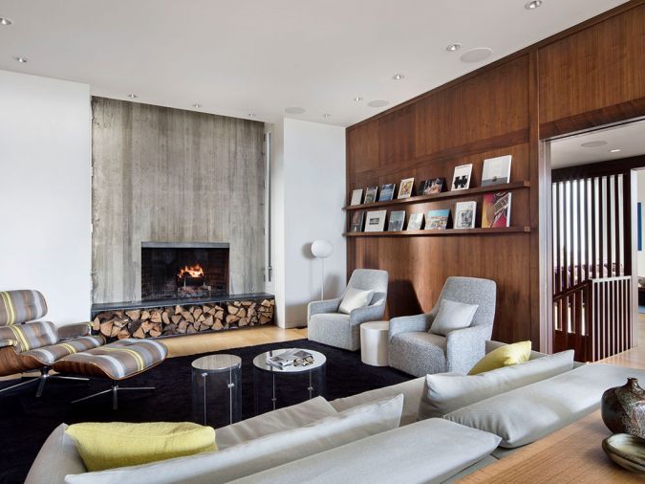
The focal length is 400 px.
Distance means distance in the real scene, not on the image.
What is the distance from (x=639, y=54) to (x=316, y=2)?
2.37 meters

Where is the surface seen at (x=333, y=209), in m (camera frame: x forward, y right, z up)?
(6.09, 0.16, 0.50)

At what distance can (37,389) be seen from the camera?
10.8 feet

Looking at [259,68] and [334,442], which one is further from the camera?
[259,68]

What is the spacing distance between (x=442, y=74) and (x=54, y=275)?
4676mm

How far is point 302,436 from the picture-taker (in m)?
1.09

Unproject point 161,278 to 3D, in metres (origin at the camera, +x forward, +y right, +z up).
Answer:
(5.61, -2.27, -0.52)

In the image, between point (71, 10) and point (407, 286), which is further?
point (407, 286)

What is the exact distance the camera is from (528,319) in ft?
11.9

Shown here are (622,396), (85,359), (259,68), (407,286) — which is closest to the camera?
(622,396)

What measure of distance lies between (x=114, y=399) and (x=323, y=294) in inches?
136

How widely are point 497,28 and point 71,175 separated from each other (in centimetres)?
447

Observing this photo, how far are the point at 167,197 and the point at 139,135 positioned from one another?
909mm

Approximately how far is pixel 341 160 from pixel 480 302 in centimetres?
331

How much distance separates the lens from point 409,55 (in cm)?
377

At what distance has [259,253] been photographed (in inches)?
246

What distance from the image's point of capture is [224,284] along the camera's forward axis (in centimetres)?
604

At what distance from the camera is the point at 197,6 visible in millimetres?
2994

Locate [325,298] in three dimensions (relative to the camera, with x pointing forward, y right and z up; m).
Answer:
(6.04, 0.04, -0.87)

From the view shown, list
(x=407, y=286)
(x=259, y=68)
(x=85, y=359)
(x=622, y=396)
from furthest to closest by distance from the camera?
1. (x=407, y=286)
2. (x=259, y=68)
3. (x=85, y=359)
4. (x=622, y=396)

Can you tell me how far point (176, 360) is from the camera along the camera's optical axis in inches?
165

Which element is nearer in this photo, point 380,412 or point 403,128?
point 380,412

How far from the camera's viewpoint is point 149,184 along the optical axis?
18.0ft
